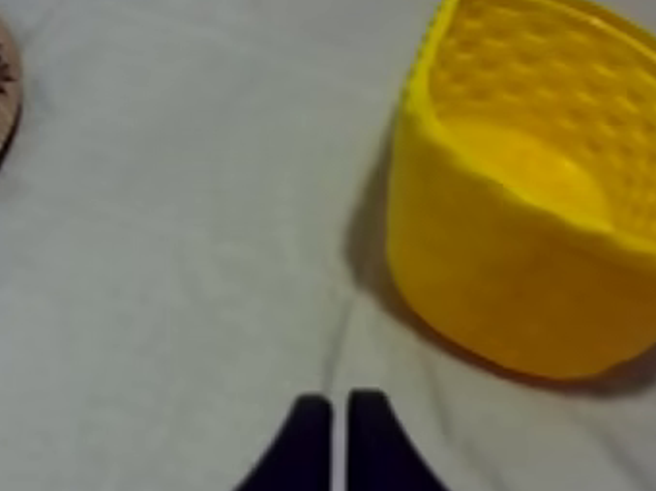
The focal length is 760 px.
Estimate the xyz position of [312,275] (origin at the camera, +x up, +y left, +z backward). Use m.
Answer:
(-0.014, 0.007, -0.357)

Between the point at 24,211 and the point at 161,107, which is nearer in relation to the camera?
the point at 24,211

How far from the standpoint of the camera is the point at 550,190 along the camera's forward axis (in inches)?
17.66

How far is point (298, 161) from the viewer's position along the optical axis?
0.408m

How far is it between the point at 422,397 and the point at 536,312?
63 millimetres

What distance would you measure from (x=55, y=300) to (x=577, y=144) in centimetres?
33.1

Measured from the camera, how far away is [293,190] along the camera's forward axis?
15.43 inches

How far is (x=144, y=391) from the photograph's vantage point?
29.1 centimetres

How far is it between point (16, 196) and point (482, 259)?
219mm

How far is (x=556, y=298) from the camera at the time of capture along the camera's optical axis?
0.294 meters

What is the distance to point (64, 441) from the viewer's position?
0.876 feet

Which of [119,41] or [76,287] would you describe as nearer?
[76,287]

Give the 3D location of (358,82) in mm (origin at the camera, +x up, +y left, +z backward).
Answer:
(105, -19, -476)

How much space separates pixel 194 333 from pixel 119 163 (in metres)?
0.109

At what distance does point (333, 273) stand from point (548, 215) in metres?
0.125

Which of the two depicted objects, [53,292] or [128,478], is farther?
[53,292]

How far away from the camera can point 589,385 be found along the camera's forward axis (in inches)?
13.85

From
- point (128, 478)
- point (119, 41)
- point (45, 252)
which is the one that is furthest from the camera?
point (119, 41)

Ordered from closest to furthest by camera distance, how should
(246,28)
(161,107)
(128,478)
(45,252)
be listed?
(128,478), (45,252), (161,107), (246,28)

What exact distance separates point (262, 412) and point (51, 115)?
204mm

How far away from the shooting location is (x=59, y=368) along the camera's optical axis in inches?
11.33

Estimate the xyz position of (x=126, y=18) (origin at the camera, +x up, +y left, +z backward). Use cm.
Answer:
(14.7, 13.2, -46.2)

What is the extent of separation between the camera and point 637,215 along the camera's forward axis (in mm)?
422
